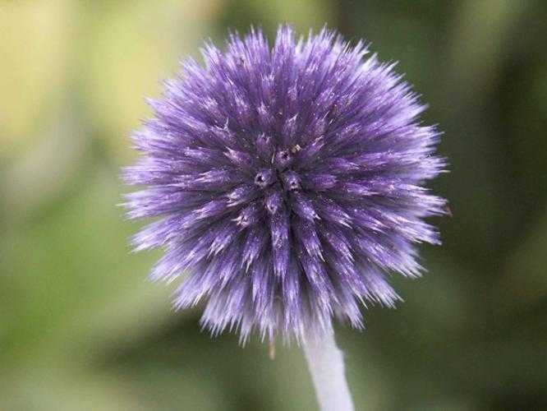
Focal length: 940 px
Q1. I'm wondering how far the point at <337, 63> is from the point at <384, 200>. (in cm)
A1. 2 cm.

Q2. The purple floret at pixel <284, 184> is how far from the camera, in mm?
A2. 115 mm.

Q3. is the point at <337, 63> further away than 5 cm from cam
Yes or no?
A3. Yes.

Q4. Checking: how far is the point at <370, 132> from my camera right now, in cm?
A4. 12 cm.

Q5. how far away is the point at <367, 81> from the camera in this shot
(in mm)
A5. 120 mm.

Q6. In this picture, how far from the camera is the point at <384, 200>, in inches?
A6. 5 in.

